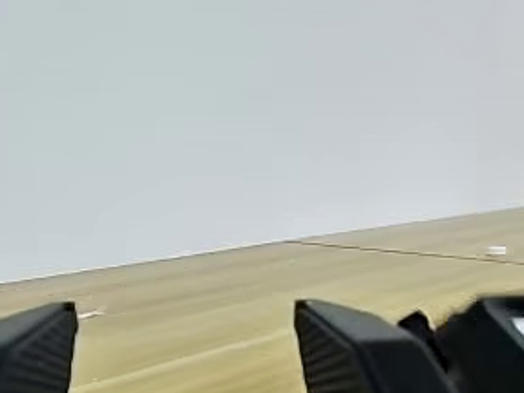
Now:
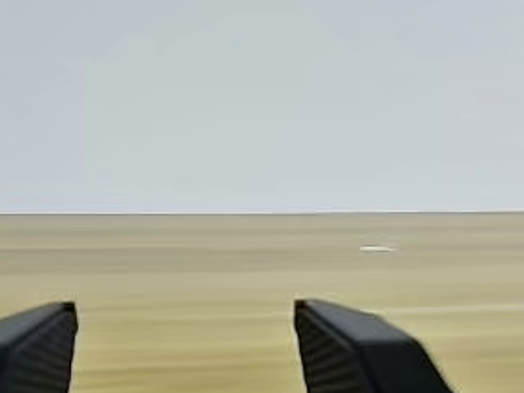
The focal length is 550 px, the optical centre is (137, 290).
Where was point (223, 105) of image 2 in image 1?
out of view
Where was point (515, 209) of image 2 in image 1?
[184, 257]
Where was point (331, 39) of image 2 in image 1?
[4, 129]
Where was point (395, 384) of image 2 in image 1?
on the gripper
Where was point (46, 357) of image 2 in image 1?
on the gripper
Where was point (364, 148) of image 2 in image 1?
[53, 222]
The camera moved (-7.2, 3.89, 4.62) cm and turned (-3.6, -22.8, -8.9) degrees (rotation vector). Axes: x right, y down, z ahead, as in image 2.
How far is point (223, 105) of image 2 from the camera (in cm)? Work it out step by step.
Match in image 1: out of view, so can't triangulate
Estimated depth ≈ 60.9 cm
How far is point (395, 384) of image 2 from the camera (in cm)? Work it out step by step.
Match in image 1: it moves with the camera, so can't triangulate
Estimated depth ≈ 6.6 cm
